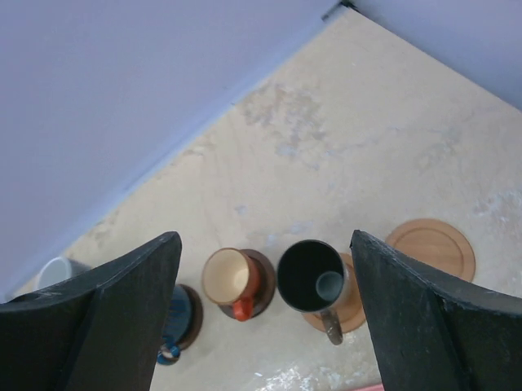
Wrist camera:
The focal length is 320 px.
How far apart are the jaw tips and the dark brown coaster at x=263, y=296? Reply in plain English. About 267 millimetres from the dark brown coaster at x=263, y=296.
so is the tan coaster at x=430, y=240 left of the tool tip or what No.
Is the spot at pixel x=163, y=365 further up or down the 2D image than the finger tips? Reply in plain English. In the 2D image, the spot at pixel x=163, y=365 appears further down.
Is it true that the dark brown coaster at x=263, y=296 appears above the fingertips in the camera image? No.
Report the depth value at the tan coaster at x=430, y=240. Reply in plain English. Roughly 343 millimetres.
